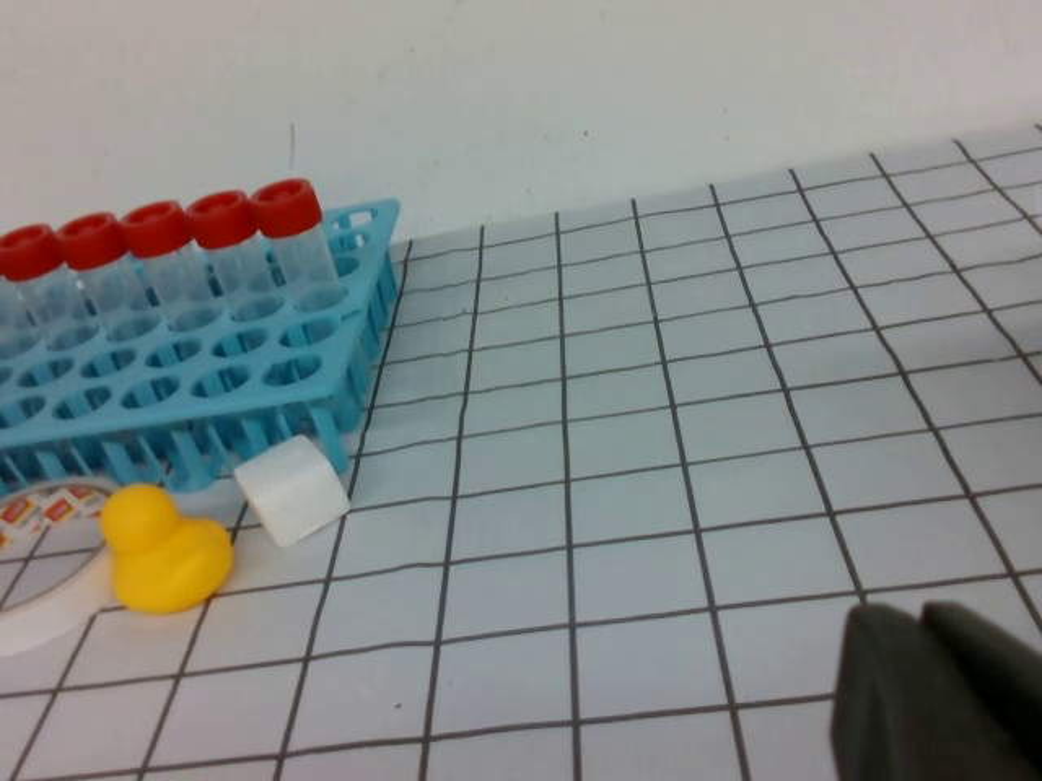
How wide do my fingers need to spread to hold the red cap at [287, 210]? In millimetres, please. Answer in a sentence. The width of the red cap at [287, 210] is 24 millimetres.
